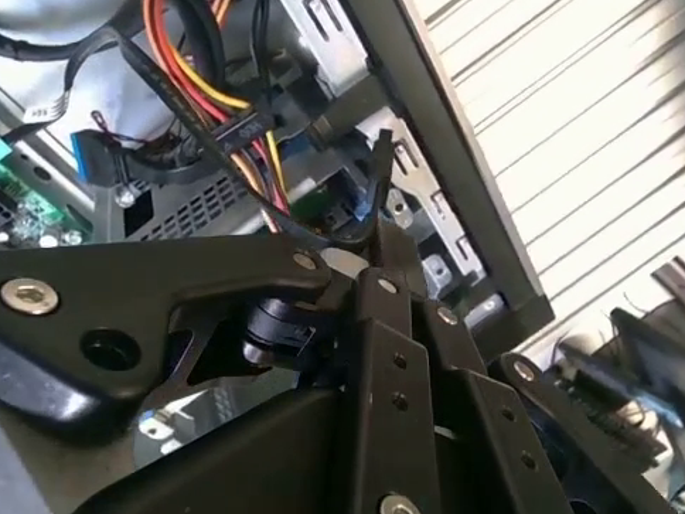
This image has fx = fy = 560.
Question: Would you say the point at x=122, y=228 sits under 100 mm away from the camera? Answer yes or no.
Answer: no

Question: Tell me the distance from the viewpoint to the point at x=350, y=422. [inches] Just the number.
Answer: 3.0

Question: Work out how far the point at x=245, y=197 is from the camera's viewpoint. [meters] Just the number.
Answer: 0.203

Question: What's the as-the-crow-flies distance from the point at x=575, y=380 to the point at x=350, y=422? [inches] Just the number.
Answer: 30.2

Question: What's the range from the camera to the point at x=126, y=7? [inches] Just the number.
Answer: 8.9

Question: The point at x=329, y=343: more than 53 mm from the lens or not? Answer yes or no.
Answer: yes

